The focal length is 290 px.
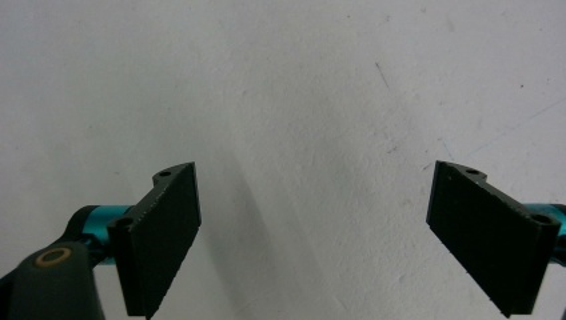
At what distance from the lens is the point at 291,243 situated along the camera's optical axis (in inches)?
5.65

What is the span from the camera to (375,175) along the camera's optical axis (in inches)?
6.00

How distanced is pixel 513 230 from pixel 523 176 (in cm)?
12.6

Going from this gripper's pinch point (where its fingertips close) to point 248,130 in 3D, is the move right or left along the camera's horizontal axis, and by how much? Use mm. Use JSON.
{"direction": "left", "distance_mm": 26}

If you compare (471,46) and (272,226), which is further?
(471,46)

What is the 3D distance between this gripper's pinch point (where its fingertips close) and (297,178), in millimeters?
35

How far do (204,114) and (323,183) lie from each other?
2.72 inches

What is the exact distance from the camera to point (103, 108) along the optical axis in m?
0.138

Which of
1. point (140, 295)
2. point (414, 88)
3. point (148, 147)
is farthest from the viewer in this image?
point (414, 88)

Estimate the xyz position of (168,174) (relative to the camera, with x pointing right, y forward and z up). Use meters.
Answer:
(-0.035, 0.090, -0.004)

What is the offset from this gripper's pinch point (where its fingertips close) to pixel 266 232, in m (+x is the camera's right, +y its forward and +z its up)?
(-0.017, 0.030, -0.029)

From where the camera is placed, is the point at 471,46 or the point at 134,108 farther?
the point at 471,46

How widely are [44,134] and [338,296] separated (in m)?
0.160

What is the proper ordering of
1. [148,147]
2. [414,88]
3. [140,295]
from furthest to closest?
1. [414,88]
2. [148,147]
3. [140,295]

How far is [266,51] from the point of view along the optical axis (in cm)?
15.0

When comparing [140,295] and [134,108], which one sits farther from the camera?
[134,108]

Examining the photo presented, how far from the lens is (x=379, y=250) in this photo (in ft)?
0.487

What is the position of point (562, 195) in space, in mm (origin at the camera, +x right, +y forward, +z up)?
(159, 164, -20)

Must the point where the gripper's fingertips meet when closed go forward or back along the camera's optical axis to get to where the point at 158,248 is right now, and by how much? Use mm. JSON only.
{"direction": "back", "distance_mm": 39}

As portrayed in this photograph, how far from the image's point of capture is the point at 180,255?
0.283 feet

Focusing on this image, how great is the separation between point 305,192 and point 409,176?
2.26 inches

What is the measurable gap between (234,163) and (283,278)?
0.061m

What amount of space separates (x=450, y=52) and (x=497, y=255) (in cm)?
13.2

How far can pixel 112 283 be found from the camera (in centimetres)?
13.0

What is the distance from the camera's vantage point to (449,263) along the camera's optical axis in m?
0.152

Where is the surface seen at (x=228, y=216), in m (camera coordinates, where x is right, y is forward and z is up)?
(-0.026, 0.141, -0.028)

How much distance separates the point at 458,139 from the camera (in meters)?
0.160
